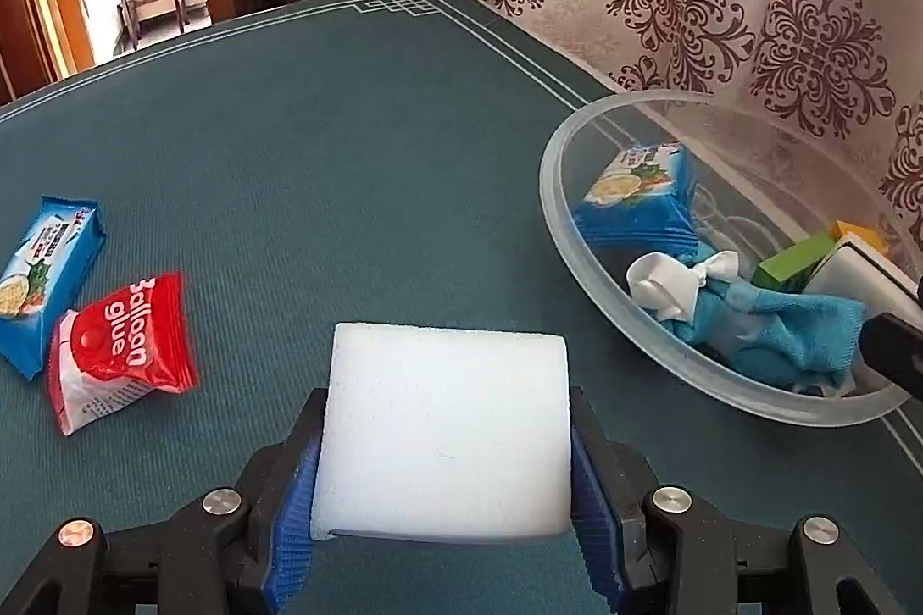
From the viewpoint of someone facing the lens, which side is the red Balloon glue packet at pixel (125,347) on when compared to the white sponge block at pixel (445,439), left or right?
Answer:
right
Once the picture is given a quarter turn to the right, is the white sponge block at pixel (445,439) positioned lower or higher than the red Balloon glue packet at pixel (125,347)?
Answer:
lower
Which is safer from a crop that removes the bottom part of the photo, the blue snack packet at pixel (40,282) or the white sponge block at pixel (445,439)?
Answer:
the blue snack packet
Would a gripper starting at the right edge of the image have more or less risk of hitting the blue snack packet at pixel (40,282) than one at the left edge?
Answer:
less
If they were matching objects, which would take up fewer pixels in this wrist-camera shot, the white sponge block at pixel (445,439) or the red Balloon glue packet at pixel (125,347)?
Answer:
the red Balloon glue packet
